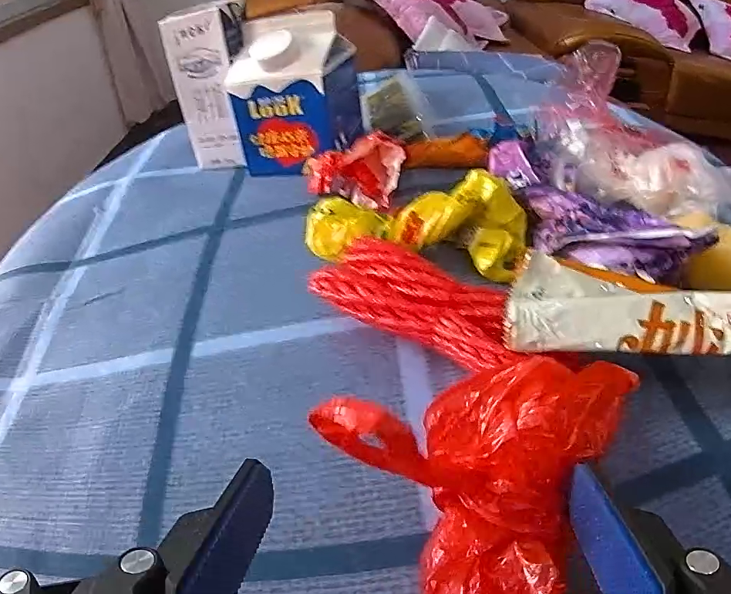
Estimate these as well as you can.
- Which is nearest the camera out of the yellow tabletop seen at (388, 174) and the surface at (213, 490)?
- I'd need a view that shows the yellow tabletop, and this one doesn't.
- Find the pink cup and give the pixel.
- I don't see the pink cup anywhere in the frame.
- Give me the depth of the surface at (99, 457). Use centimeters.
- I'd estimate 17.4 cm.
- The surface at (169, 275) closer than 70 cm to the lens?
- Yes.
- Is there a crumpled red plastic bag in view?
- Yes.
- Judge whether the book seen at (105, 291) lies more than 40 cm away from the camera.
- I can't spot any book.
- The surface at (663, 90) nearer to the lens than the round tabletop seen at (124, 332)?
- No.
